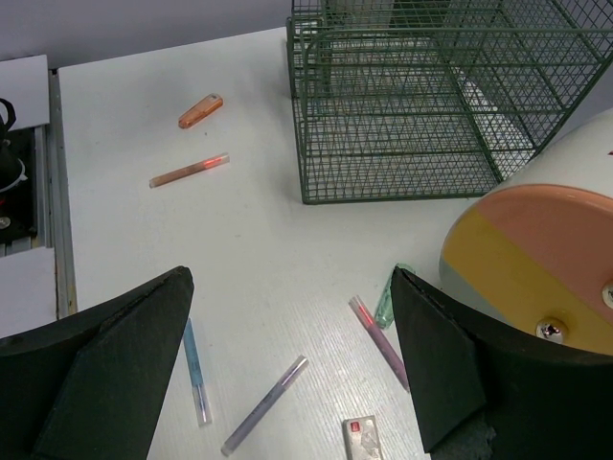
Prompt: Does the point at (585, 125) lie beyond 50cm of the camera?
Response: no

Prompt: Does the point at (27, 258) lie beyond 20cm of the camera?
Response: yes

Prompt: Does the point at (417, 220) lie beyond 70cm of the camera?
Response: no

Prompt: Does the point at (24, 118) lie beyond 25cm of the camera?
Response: yes

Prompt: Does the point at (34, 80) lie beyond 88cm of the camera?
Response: no

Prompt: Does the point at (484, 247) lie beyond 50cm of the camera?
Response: no

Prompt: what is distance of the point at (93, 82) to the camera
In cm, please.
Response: roughly 64.9cm

